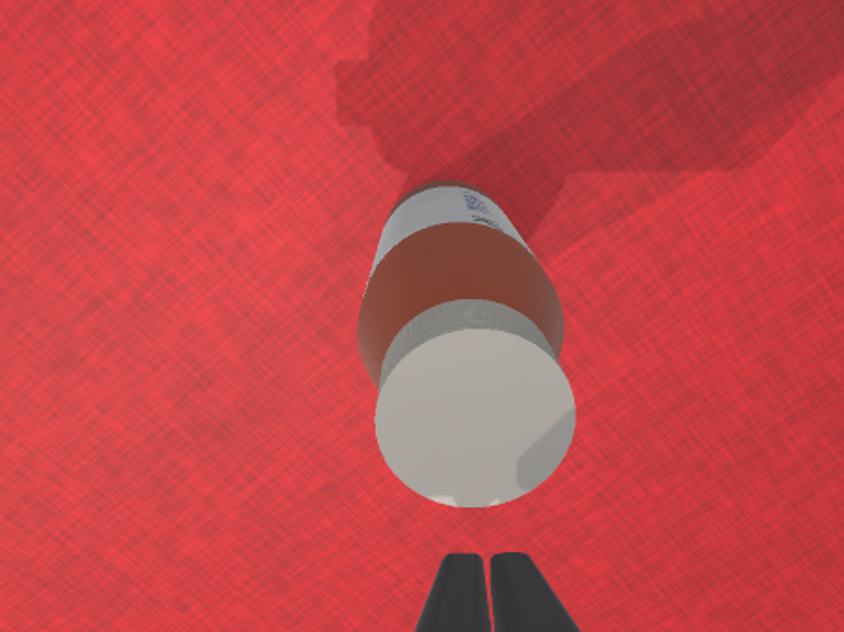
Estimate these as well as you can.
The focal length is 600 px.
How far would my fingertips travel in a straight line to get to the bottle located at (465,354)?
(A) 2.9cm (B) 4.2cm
A
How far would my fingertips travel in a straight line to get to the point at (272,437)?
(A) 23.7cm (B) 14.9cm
B
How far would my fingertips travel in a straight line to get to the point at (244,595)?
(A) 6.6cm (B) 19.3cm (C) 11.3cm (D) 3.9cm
B
